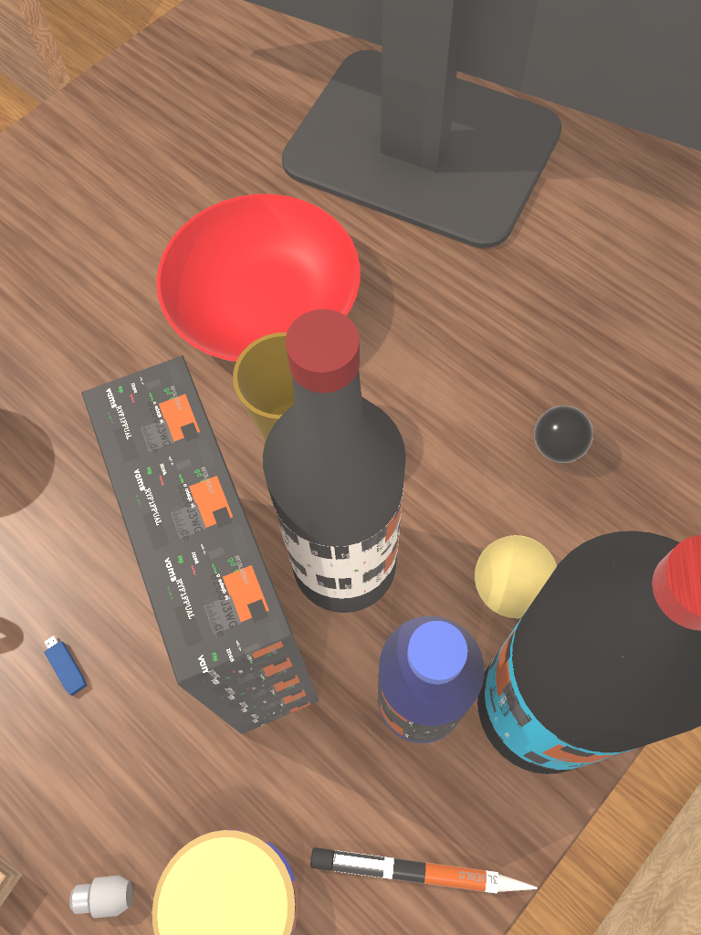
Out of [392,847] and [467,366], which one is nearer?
[392,847]

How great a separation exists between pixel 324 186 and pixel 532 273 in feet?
0.653

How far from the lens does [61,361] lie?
2.269 feet

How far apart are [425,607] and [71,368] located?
0.345 m

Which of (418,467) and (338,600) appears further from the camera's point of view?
(418,467)

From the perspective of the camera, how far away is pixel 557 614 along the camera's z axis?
1.160 ft

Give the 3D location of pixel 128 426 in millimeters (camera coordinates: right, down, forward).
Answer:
(-114, -21, 434)

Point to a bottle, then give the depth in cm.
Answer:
[601,656], 33.2 cm

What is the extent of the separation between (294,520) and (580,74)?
42.1cm

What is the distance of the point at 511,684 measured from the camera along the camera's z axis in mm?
441

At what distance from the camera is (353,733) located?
569 mm

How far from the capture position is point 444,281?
2.343 ft

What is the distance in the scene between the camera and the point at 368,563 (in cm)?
50.8

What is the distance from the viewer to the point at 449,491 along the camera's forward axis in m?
0.638

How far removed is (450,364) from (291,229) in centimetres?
18.1

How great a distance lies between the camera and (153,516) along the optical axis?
16.29 inches

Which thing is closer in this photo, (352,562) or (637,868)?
(352,562)

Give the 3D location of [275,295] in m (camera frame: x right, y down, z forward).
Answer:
(-0.063, -0.144, 0.708)
